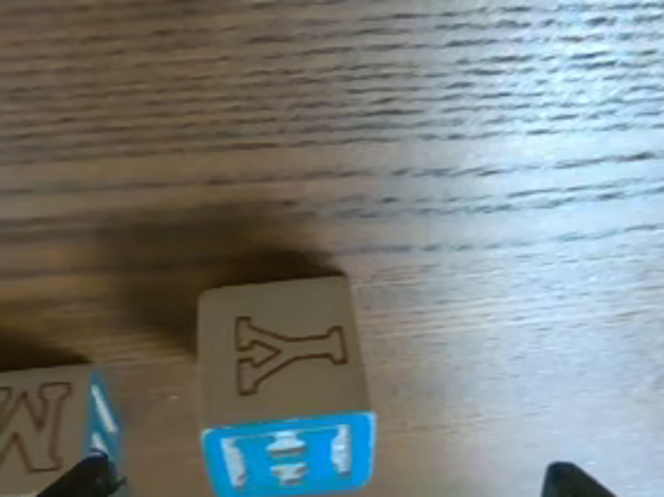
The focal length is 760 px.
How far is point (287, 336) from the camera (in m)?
0.14
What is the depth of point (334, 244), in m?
0.15
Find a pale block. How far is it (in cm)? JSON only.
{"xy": [289, 420], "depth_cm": 12.5}
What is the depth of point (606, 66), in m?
0.12
